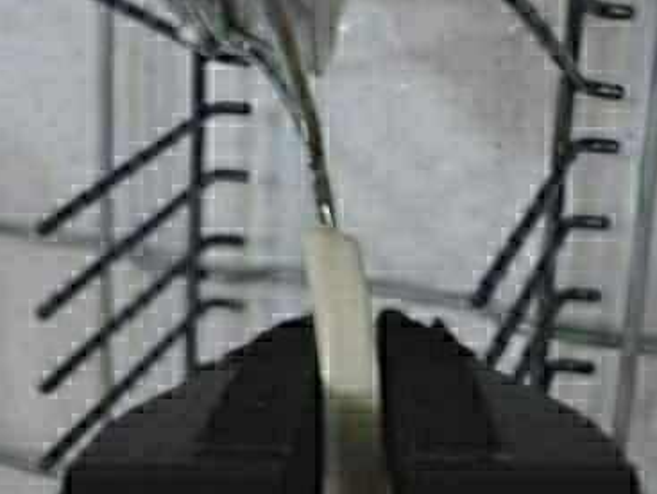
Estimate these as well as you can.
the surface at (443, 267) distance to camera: 308 mm
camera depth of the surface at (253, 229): 329 mm
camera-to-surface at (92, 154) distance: 343 mm
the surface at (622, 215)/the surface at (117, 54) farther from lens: The surface at (117, 54)
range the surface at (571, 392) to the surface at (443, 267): 46 mm
